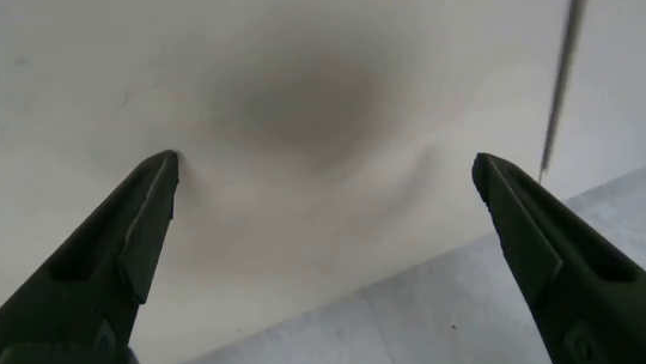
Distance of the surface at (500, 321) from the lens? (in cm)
57.1 cm

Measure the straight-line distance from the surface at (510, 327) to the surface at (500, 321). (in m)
0.014 m

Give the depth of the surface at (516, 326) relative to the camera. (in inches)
22.3 in

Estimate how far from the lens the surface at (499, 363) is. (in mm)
564 mm

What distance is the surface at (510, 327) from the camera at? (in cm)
56.7 cm

